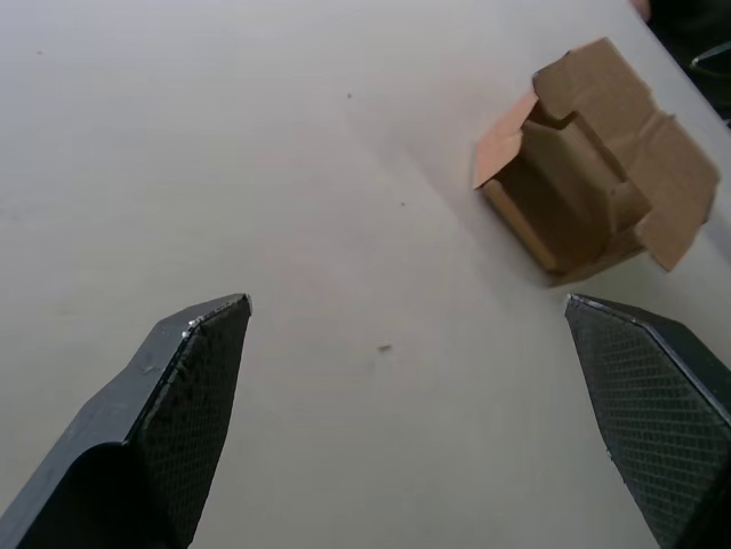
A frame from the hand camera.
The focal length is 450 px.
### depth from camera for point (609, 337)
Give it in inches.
3.3

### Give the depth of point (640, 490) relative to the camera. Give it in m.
0.072

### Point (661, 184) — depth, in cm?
21.5

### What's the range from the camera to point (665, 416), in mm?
67

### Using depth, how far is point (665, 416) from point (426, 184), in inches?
6.8

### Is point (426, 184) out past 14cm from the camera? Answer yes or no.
yes

